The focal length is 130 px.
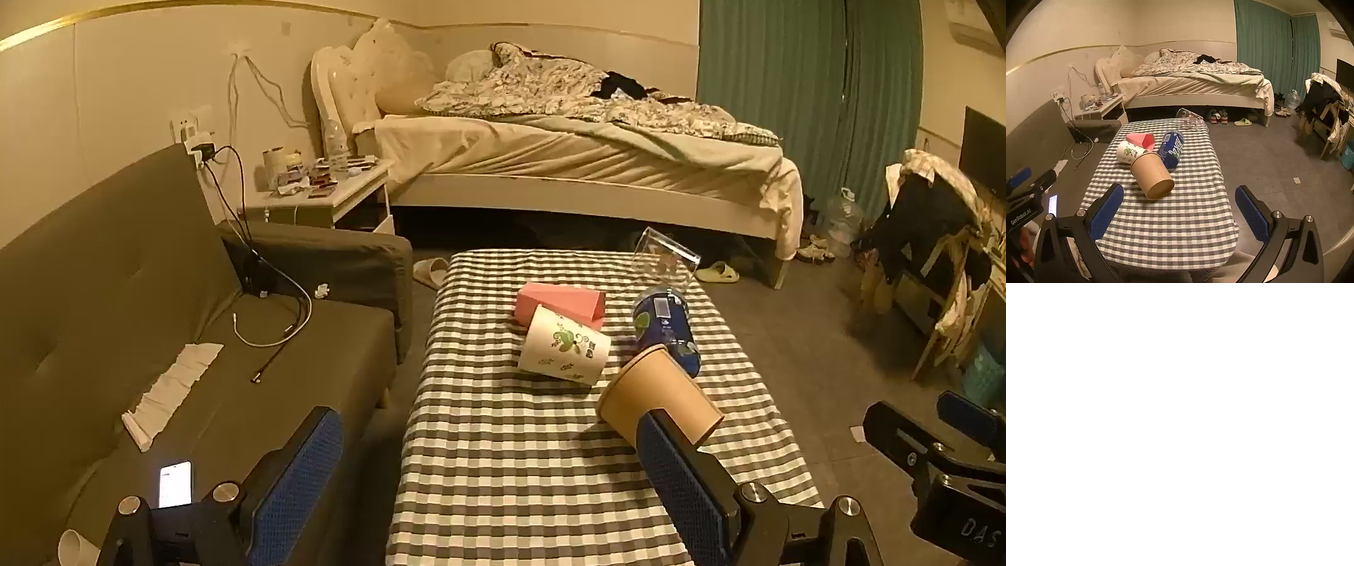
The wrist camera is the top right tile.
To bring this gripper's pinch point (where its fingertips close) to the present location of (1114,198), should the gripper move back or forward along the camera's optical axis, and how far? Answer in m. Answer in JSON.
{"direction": "back", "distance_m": 0.037}

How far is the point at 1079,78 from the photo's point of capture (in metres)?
0.989

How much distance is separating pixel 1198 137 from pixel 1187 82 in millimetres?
1052

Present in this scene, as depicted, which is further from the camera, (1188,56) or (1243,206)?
(1188,56)

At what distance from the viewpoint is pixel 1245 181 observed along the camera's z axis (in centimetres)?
91.3

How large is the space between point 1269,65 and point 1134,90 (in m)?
2.963

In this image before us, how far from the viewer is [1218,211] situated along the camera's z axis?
269mm

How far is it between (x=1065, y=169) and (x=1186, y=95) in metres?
1.335

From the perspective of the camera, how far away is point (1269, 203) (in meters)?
0.732

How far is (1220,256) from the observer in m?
0.186

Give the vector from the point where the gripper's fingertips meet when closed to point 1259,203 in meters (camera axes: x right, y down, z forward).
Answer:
(0.055, 0.004, -0.052)

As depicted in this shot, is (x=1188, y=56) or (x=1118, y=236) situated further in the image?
(x=1188, y=56)

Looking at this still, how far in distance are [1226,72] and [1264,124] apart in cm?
84.8

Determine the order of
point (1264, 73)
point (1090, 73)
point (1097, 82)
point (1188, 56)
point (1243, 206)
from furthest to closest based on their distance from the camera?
point (1264, 73)
point (1188, 56)
point (1097, 82)
point (1090, 73)
point (1243, 206)

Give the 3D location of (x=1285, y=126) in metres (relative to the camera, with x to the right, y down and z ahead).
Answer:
(1.555, -0.285, 1.508)

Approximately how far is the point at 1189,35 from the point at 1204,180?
2.900 meters

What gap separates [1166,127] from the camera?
1.884 feet

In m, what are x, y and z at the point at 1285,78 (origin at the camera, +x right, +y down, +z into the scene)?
(2.609, -1.664, 2.226)

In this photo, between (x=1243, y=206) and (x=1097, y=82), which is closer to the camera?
(x=1243, y=206)

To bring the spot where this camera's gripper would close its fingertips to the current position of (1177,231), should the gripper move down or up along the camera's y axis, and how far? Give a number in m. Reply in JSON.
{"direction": "down", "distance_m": 0.142}

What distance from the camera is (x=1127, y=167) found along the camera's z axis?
1.296 ft

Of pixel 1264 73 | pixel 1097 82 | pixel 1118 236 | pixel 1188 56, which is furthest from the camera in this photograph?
pixel 1264 73

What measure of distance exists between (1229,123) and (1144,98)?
108.2 centimetres

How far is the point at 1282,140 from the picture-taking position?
4.154ft

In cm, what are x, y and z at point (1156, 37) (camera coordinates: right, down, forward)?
(-48.7, -229.1, 210.6)

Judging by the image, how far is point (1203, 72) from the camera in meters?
1.286

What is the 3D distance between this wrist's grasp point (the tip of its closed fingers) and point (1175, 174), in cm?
24.5
